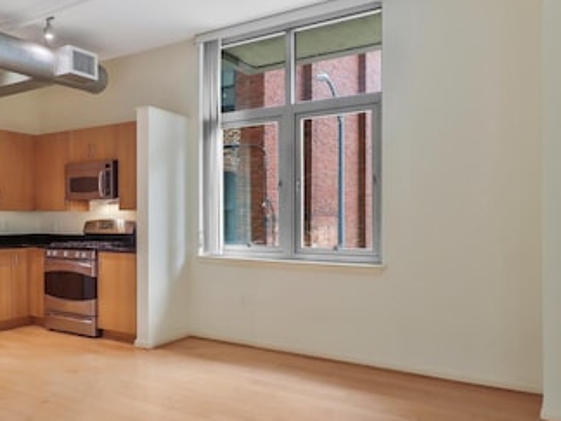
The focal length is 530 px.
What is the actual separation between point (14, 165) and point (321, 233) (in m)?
3.65

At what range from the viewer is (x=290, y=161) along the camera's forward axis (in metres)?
4.97

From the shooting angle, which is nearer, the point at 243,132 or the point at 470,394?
the point at 470,394

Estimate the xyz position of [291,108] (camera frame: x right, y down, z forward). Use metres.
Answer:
(0.07, -0.93, 4.97)

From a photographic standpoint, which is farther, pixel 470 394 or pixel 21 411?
pixel 470 394

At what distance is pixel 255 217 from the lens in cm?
522

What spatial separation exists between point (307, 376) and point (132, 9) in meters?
3.39

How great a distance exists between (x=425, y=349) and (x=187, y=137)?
2933 millimetres

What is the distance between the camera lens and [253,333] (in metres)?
5.03

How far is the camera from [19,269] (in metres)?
5.40

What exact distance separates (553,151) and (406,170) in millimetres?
1099

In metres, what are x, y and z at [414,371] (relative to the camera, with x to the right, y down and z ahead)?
(1.00, 1.26, 4.37)

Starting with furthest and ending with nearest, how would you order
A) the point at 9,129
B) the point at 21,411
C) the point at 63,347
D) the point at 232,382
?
the point at 9,129, the point at 63,347, the point at 232,382, the point at 21,411

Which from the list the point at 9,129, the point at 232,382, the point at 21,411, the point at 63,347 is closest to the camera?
the point at 21,411

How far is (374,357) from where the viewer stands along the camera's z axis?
14.8ft

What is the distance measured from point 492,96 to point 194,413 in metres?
3.03

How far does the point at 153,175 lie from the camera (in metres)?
4.92

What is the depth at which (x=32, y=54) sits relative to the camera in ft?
14.1

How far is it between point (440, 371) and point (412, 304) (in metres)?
0.53

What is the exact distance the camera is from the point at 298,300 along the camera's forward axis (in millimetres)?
4812

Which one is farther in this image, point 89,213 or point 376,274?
point 89,213

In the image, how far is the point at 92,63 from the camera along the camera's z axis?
4866 mm

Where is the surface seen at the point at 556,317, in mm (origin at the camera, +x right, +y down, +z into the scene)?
(1587, 642, 3512)
